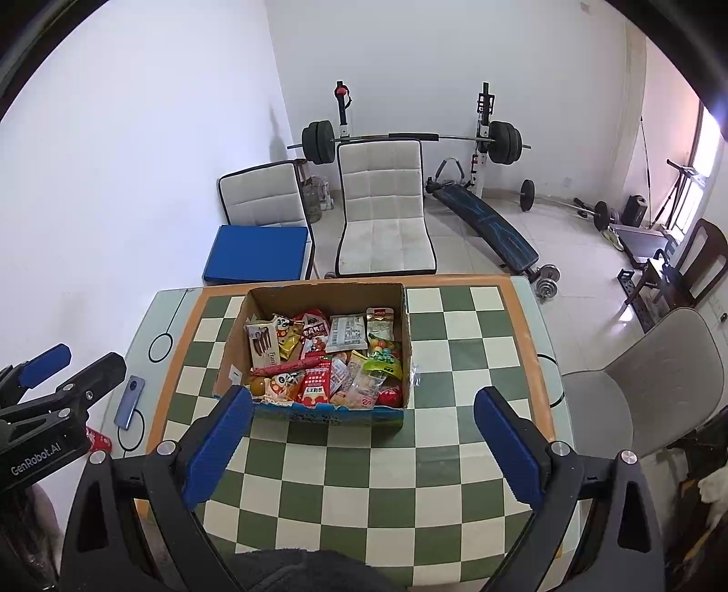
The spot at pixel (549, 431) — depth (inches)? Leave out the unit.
15.7

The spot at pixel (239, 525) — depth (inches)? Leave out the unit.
13.8

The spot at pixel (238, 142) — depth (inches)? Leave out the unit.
45.2

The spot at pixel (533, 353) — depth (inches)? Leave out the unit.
20.0

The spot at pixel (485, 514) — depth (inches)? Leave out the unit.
13.1

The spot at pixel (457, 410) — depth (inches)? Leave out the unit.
18.3

